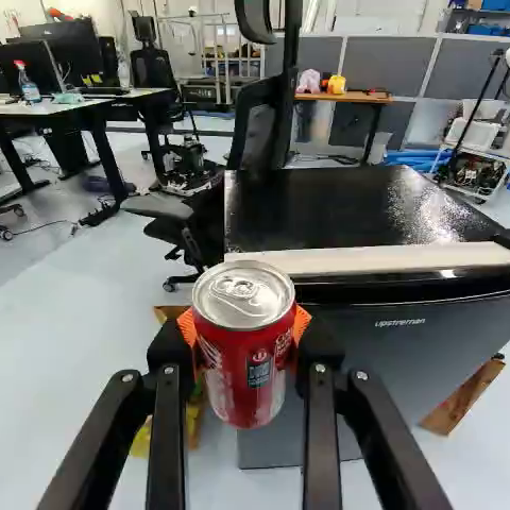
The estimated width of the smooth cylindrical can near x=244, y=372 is 5.1 cm.
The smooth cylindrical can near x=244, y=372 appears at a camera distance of 14.0 cm.
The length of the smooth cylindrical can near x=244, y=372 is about 11.0 cm.
